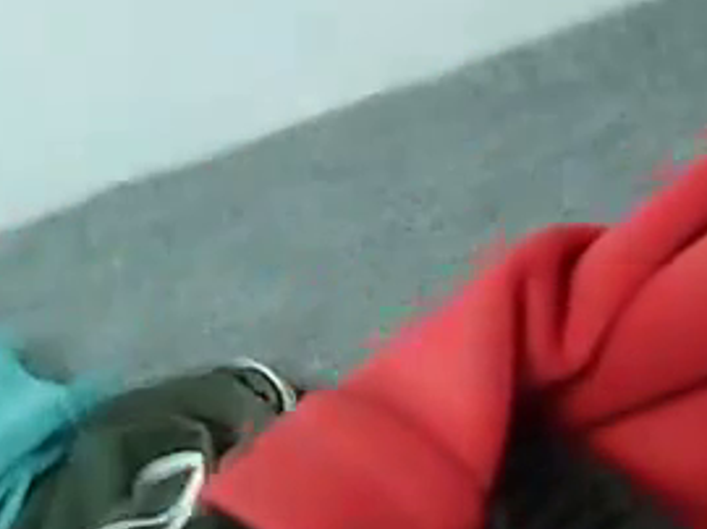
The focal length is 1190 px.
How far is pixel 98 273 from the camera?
1.762 ft

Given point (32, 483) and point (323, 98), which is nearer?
point (32, 483)

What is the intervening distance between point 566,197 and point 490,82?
91 mm

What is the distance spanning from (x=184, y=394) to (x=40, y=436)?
53mm

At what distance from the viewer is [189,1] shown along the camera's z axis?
0.561 metres

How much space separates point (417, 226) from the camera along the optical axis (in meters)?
0.490

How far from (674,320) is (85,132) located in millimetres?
514

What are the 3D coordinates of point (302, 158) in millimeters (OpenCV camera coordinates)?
(-23, -49, 549)

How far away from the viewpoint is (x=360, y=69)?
23.39 inches

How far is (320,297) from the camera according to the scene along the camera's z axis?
48.0cm

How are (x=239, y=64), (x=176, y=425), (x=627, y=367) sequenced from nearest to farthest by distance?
(x=627, y=367), (x=176, y=425), (x=239, y=64)

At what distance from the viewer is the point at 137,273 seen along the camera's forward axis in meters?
0.528

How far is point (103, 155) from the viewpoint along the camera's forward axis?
2.014ft

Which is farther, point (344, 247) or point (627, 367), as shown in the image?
point (344, 247)

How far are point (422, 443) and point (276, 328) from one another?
364 mm

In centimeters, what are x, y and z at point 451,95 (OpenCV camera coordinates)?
(4.5, -7.7, 53.9)

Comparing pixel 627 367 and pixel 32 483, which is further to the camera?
pixel 32 483

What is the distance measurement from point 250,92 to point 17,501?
0.831ft

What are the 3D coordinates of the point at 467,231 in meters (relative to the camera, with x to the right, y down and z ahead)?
(0.046, -0.013, 0.475)

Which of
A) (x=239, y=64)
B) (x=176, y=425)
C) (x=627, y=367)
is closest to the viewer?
(x=627, y=367)

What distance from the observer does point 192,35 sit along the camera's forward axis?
0.574 metres

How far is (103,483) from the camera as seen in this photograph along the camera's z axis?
1.306 feet

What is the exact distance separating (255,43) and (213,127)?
0.054 m
